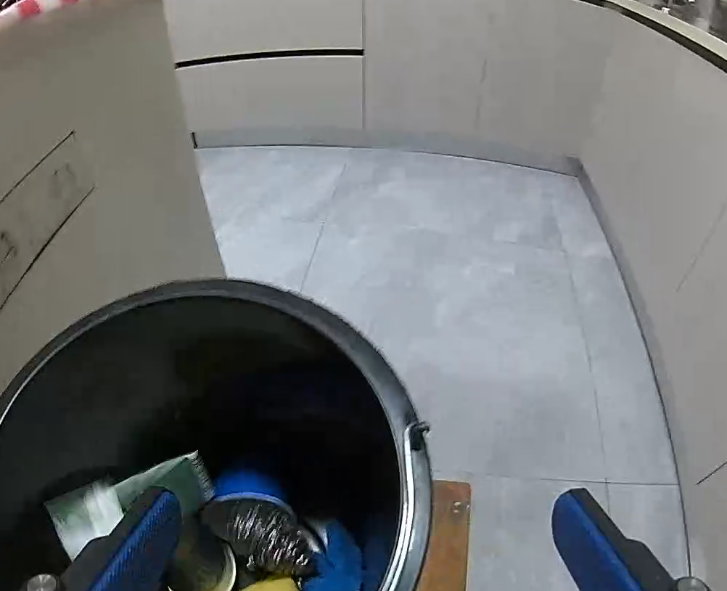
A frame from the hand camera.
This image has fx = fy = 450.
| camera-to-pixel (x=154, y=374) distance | 270 mm. |
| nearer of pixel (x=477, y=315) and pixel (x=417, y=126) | Pixel (x=477, y=315). |
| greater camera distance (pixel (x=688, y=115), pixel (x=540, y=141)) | Pixel (x=540, y=141). |
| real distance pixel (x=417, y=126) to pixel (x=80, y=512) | 1676 mm. |
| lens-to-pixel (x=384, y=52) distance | 1440 mm. |
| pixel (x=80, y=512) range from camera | 224 mm. |
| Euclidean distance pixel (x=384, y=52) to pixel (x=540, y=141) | 679 mm. |
